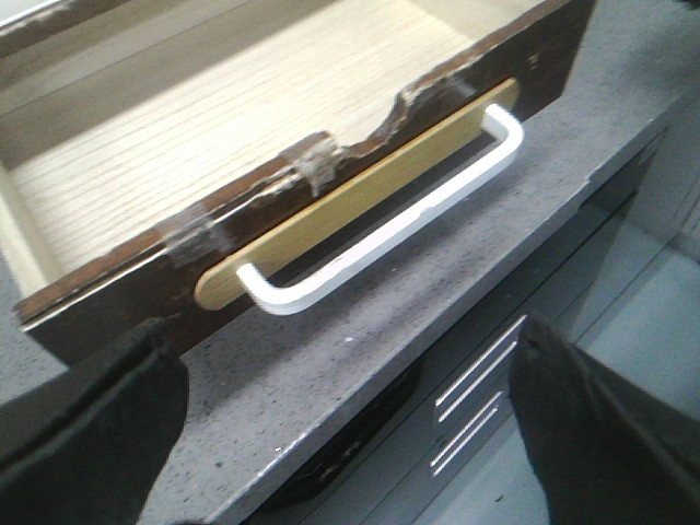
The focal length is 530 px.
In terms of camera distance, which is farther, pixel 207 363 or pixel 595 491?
pixel 207 363

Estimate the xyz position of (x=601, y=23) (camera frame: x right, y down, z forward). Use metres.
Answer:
(0.267, -0.229, 0.577)

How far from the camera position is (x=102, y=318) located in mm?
209

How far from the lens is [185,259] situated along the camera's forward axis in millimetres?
216

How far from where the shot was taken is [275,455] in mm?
337

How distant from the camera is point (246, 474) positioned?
332 millimetres

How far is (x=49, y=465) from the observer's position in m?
0.07

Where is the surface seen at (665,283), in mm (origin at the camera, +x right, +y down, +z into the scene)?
(794, 115, 1366)

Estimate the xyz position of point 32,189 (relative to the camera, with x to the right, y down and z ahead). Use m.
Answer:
(-0.189, -0.029, 0.321)

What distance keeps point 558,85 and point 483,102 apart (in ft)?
0.28

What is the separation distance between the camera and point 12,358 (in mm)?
398

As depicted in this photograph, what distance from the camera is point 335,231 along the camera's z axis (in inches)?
10.64

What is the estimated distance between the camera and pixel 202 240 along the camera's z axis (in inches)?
8.50

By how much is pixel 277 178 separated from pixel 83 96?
21.5cm

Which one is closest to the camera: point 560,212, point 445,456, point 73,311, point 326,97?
point 73,311

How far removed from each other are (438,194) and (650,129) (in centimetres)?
33.5

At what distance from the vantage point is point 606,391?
0.08 meters

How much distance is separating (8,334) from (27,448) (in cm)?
41.3

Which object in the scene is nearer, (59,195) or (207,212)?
(207,212)

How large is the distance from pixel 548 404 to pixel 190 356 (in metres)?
0.33

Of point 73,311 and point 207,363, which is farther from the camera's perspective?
point 207,363

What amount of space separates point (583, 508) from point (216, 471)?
0.29 meters

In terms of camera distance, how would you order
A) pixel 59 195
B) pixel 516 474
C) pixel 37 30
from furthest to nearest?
pixel 516 474 → pixel 59 195 → pixel 37 30
